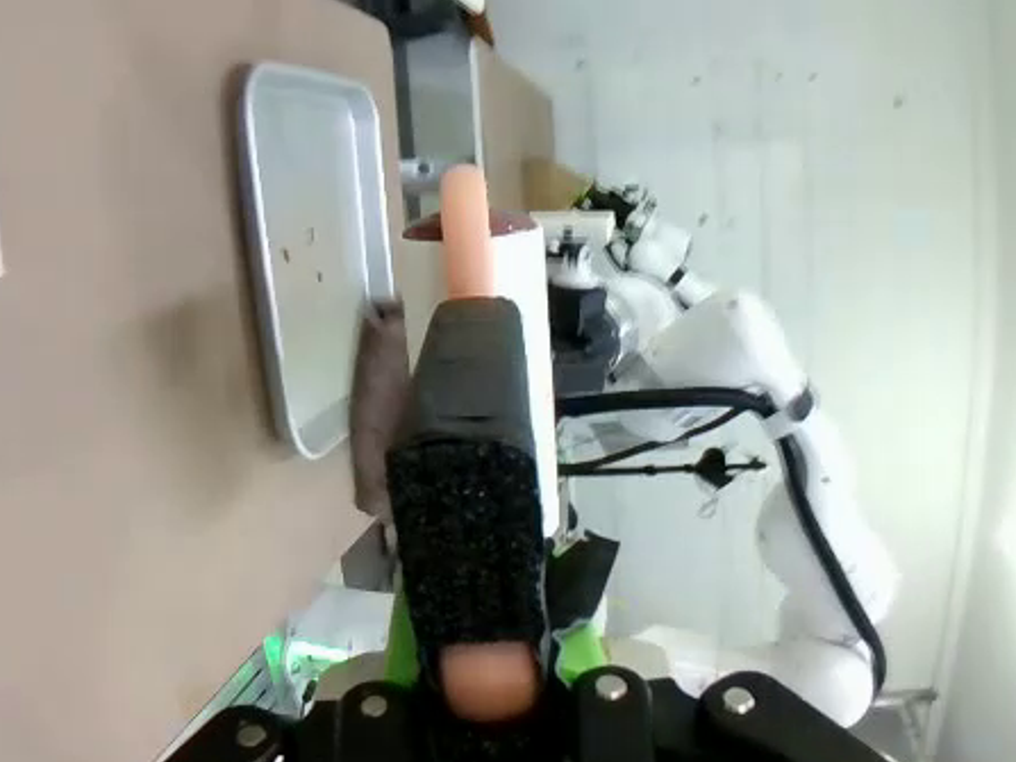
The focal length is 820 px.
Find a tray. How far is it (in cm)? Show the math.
Pixel: (314, 201)
Opposite edges: (303, 70), (335, 446)
Span in pixels = √((335 − 303)² + (446 − 70)²) = 377 px
True span ≈ 37.3 cm
Distance = focal length × true span / span in pixels = 820 × 37.3 / 377 = 81.1 cm
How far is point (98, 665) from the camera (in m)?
0.470
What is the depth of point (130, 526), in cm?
51.6
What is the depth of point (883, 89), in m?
3.562
